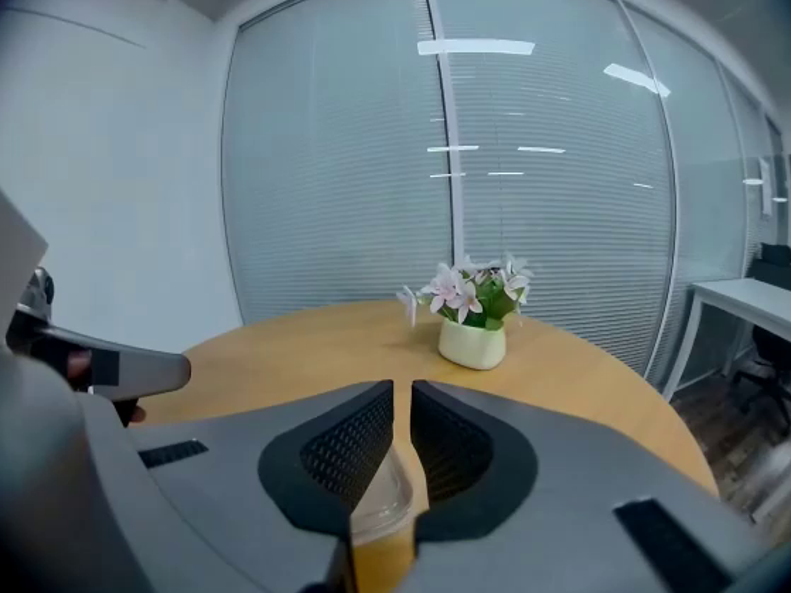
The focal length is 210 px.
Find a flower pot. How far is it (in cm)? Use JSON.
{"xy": [471, 347], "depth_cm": 33.8}
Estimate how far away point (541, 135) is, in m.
0.603
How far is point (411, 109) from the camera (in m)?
0.643
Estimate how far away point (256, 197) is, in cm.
78.2
